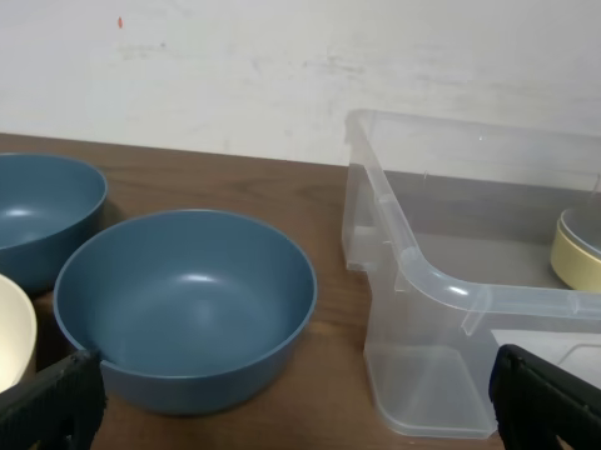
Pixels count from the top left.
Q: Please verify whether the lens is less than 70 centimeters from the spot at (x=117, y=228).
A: yes
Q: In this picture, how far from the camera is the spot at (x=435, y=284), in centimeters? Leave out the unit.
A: 18.7
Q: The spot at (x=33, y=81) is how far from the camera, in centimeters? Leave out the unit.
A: 54.4
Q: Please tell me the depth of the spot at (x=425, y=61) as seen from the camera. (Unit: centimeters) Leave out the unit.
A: 54.3
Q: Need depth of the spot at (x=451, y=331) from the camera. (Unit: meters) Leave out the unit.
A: 0.198
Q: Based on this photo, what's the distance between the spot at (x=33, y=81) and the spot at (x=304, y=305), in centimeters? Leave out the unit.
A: 52.0
